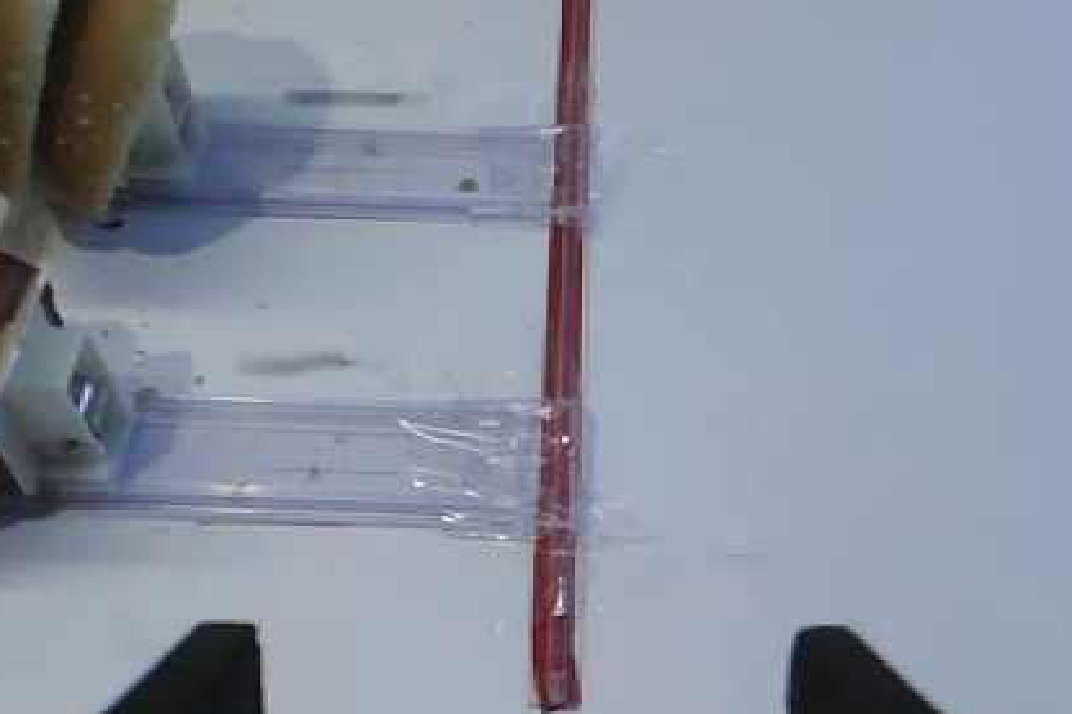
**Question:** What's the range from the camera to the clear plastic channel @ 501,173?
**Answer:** 40.5 centimeters.

